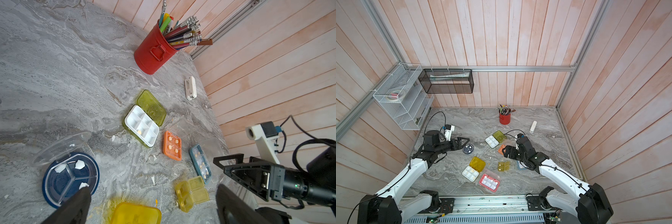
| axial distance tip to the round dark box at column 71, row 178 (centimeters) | 7.0 |
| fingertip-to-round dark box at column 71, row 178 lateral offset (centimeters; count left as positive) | 12.1 |
